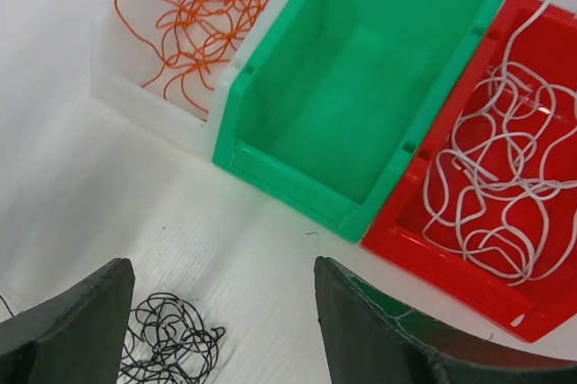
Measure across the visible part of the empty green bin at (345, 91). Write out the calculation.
Physical size ≈ 12.0 cm
Edge pixels: (273, 25), (434, 120)
Size in pixels = √((434 − 273)² + (120 − 25)²) = 187 px
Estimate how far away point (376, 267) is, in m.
0.324
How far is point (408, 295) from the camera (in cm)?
31.6
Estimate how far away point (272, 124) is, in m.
0.358
